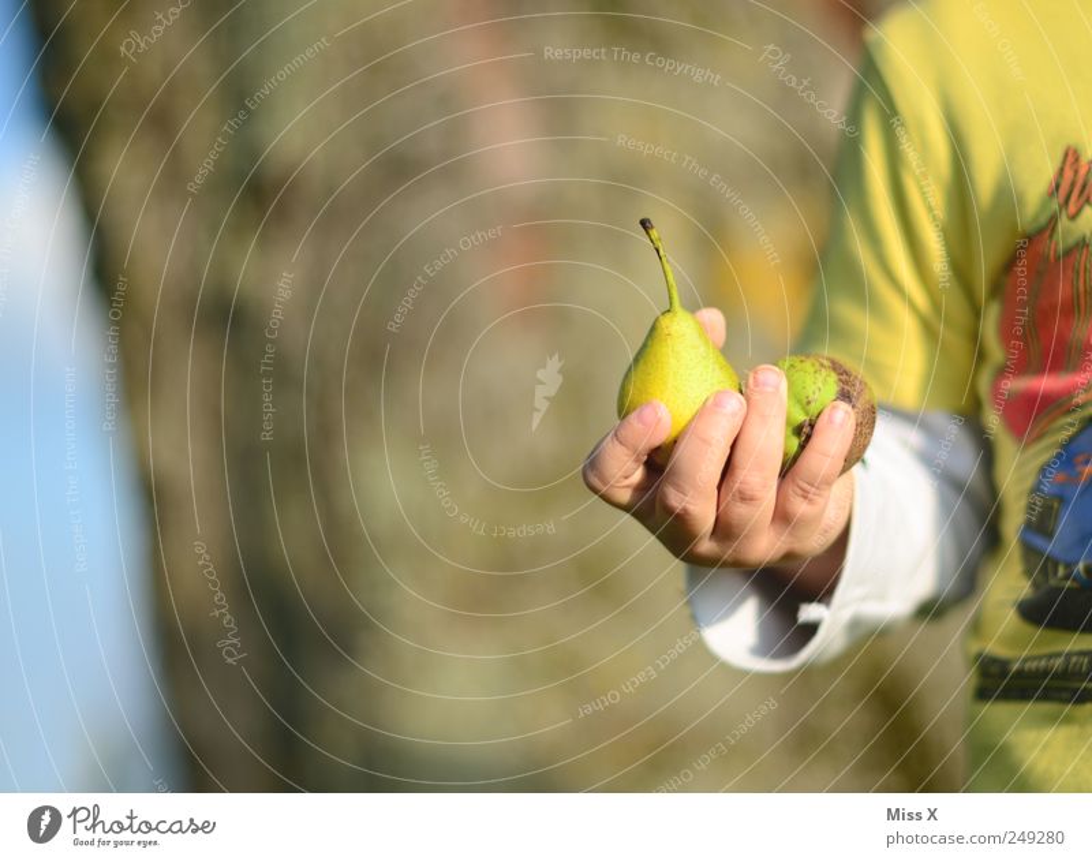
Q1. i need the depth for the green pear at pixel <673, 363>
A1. Approx. 592 mm

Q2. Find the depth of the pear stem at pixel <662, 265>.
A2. Approx. 618 mm

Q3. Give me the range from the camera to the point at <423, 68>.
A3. Approx. 868 mm

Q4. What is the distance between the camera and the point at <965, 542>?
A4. Approx. 689 mm

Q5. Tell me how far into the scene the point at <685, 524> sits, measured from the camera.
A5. Approx. 614 mm

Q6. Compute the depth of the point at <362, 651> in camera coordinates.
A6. Approx. 906 mm

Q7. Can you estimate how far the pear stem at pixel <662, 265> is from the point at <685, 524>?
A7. Approx. 81 mm

